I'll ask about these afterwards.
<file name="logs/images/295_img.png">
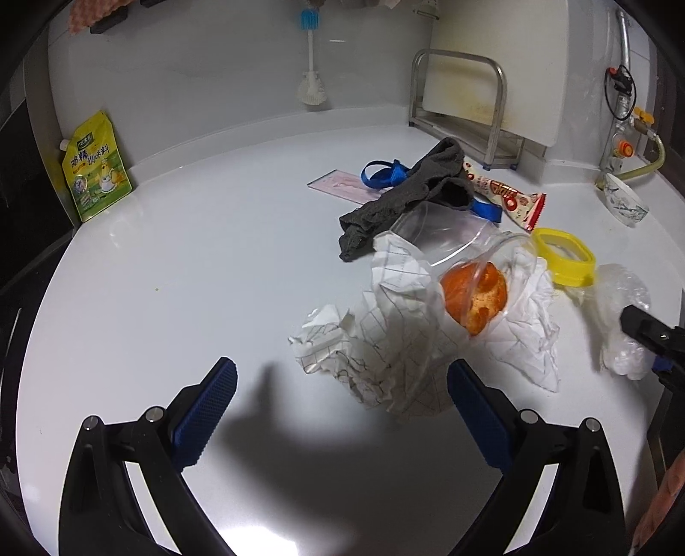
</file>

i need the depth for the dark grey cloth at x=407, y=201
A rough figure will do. approximately 5 inches
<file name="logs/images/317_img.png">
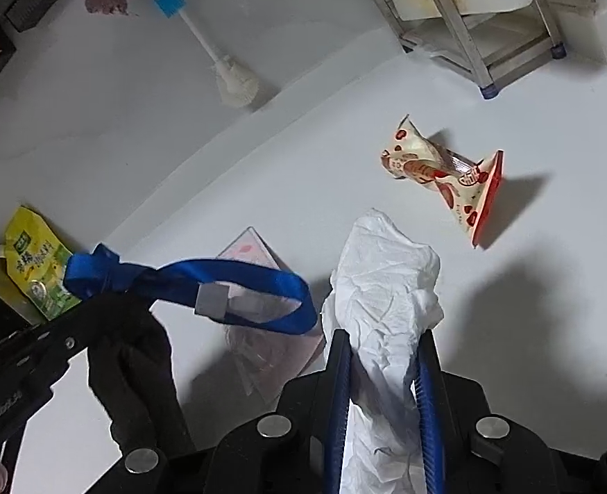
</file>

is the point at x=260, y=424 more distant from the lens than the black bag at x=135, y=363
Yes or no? no
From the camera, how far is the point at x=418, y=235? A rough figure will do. approximately 9 inches
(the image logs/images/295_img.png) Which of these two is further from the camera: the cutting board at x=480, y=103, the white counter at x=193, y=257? the cutting board
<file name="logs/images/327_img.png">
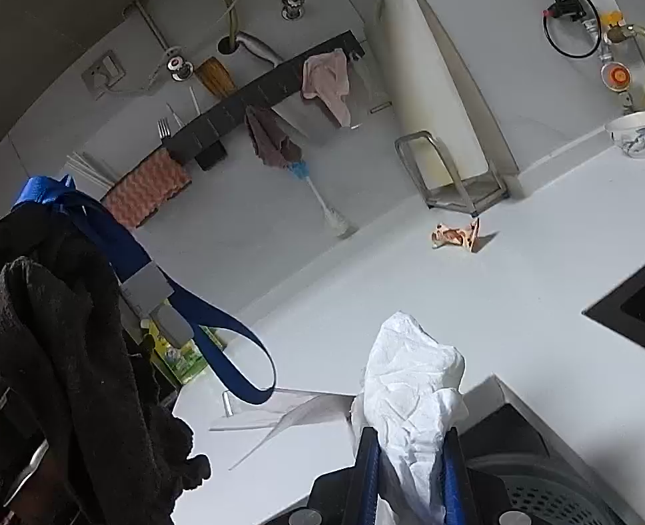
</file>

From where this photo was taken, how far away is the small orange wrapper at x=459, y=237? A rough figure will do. approximately 22 inches
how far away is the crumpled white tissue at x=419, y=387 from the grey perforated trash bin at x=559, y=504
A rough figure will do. approximately 11 inches
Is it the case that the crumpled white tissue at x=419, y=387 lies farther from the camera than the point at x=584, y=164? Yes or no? no
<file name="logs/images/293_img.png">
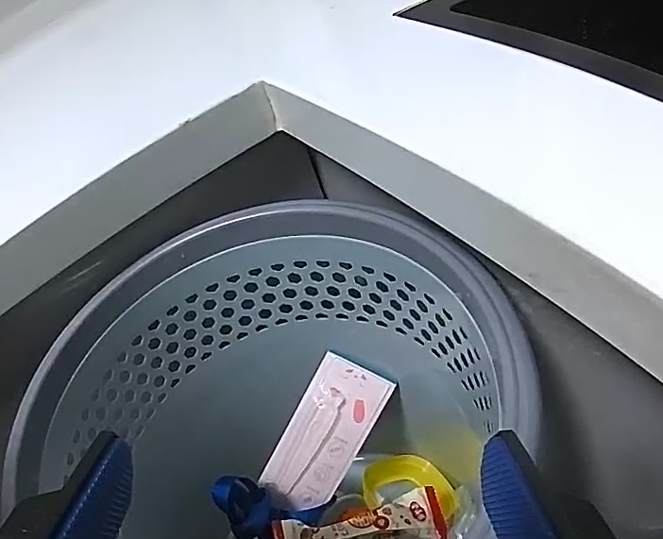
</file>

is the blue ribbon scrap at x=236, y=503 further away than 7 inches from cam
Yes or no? yes
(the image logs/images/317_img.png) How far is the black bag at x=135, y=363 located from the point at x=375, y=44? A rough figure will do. approximately 17 inches
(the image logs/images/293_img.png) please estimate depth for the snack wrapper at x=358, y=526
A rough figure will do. approximately 15 inches
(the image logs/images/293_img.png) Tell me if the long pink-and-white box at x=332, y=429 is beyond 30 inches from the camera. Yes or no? no
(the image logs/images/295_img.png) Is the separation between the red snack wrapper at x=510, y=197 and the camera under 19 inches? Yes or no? yes
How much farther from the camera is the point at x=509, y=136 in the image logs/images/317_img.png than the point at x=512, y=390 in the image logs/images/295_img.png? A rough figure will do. 5 inches
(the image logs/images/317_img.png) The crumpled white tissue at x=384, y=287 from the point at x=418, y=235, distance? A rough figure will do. approximately 5 inches
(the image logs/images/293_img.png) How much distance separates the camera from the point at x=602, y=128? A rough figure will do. approximately 8 inches
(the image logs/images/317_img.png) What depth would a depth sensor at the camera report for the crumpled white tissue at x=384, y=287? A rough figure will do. approximately 4 inches
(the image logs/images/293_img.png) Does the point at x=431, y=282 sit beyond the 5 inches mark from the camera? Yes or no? yes
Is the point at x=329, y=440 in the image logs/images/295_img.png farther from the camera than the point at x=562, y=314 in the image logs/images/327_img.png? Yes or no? no
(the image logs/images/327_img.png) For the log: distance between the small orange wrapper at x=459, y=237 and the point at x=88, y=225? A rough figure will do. approximately 20 inches
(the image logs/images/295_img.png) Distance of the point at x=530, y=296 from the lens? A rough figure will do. approximately 5 inches
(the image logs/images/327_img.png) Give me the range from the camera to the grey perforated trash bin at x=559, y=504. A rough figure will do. approximately 10 inches
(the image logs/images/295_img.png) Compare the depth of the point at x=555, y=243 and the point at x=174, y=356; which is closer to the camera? the point at x=174, y=356
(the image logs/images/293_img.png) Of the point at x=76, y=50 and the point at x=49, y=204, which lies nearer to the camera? the point at x=49, y=204
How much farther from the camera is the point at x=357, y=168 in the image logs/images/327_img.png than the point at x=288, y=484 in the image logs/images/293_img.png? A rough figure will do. 17 inches
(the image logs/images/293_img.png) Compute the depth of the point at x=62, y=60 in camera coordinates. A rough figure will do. approximately 20 inches
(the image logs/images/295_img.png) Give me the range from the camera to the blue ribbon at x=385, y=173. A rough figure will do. approximately 9 inches
